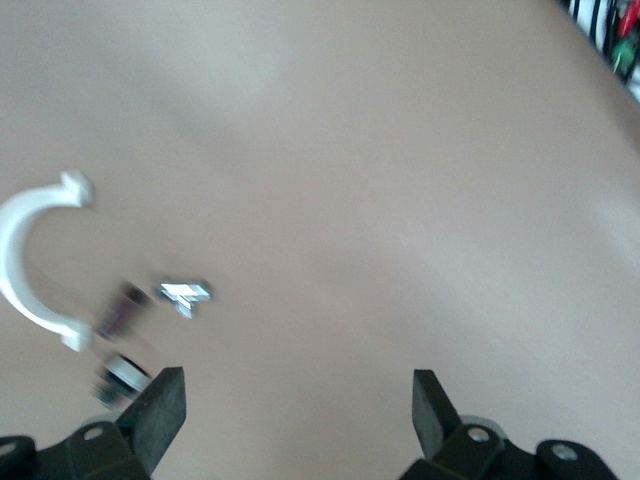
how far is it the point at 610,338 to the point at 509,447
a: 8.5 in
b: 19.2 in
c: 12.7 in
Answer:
b
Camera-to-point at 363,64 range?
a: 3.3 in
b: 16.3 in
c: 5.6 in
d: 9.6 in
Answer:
b
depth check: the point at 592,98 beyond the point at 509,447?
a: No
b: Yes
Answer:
b
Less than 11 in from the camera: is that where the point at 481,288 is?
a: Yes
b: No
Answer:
b
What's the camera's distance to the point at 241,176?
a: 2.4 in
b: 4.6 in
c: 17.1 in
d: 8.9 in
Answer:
c
